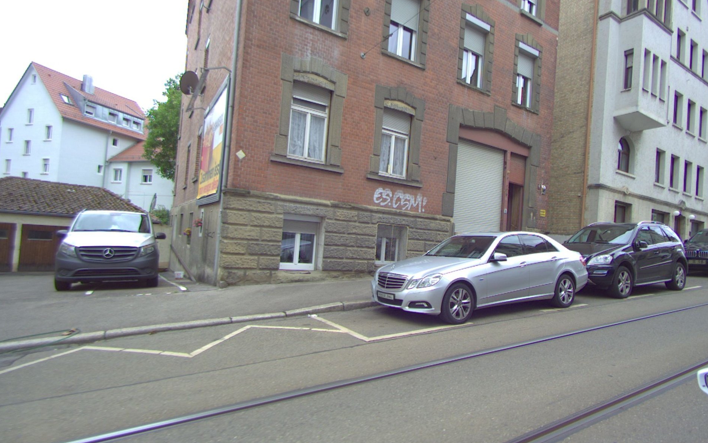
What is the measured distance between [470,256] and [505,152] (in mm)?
7888

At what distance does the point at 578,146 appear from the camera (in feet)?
54.2

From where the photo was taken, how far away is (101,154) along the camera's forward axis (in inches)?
1395

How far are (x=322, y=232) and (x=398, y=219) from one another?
233cm

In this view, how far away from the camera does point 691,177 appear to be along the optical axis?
70.6ft

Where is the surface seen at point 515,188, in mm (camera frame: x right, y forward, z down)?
(5971, 13677, -1165)

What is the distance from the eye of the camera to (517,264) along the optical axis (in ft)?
21.8

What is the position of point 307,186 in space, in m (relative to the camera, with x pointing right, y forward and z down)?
(-1.14, 9.00, -0.80)

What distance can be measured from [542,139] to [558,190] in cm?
453

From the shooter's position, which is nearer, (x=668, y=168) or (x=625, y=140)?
(x=625, y=140)

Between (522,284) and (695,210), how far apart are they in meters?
22.0

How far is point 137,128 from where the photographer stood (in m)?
39.1

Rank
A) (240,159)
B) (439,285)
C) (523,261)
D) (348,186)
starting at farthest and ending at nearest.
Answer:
1. (348,186)
2. (240,159)
3. (523,261)
4. (439,285)

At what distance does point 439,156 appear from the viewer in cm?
1116

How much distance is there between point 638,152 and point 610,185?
3223 millimetres

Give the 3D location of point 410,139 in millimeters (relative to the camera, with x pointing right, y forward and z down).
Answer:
(1625, 10674, -2258)

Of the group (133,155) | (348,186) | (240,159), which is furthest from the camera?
(133,155)

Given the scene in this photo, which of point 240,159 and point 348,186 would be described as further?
point 348,186

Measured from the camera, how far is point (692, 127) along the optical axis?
68.1ft

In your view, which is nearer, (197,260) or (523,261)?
(523,261)

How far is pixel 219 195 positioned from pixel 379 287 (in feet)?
14.6

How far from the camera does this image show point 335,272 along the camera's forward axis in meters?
9.36

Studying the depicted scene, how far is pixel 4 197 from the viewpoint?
16449 mm
